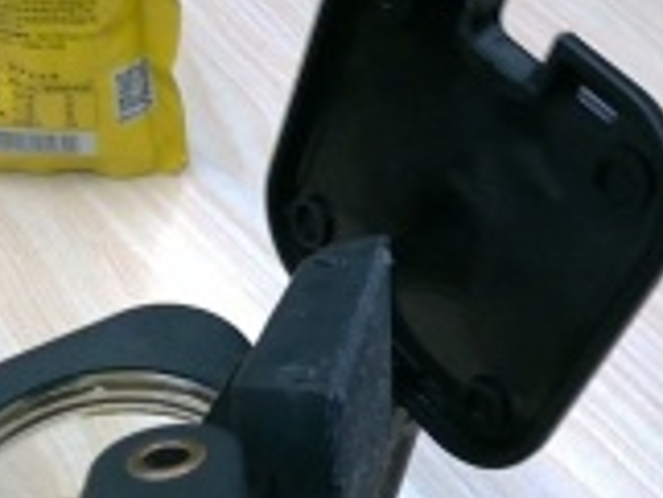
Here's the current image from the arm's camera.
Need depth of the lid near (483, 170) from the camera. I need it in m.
0.135 m

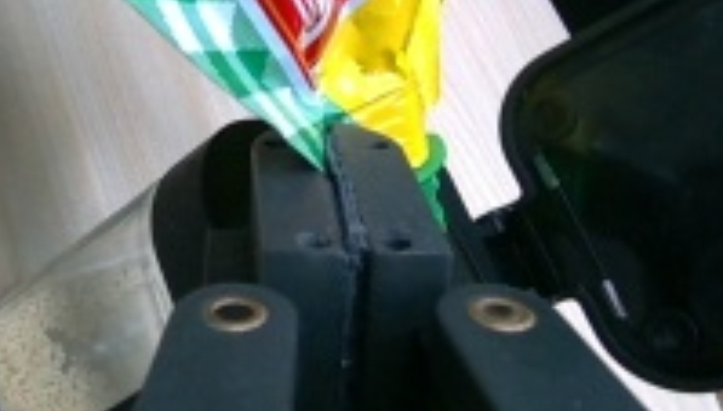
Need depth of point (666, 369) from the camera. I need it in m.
0.168 m

